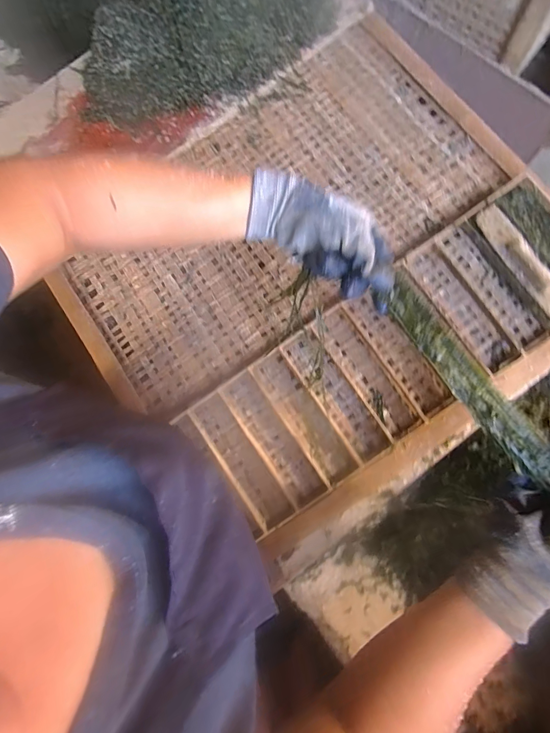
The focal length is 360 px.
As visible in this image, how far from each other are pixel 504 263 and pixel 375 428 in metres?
0.33

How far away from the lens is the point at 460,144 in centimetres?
60.5

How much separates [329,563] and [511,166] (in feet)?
2.48

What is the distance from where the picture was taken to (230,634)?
0.888 feet

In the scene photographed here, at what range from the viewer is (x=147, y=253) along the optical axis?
677 millimetres

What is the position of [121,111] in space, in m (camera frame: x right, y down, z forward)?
(-0.289, -0.489, 0.686)

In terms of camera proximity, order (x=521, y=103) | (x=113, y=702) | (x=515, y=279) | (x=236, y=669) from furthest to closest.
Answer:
(x=521, y=103) → (x=515, y=279) → (x=236, y=669) → (x=113, y=702)

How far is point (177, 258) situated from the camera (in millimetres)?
668

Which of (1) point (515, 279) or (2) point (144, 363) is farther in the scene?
(2) point (144, 363)

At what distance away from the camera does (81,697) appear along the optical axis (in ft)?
0.64

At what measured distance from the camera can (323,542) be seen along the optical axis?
1.949 feet

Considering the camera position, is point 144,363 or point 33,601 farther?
point 144,363

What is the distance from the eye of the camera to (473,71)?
74.8 centimetres

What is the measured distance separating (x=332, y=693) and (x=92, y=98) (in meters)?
0.99

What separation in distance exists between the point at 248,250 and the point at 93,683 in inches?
22.85

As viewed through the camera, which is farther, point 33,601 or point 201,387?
point 201,387

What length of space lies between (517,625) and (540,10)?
0.99 meters

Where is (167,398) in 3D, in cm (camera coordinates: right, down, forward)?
(-18.2, 5.2, 65.0)

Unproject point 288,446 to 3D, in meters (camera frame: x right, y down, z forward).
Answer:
(0.026, 0.127, 0.602)

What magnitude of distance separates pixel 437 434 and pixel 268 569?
13.56 inches

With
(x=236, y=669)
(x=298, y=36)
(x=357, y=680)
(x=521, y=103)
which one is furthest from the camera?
(x=521, y=103)

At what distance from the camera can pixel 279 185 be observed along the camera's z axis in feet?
1.14

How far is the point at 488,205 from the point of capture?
21.49 inches
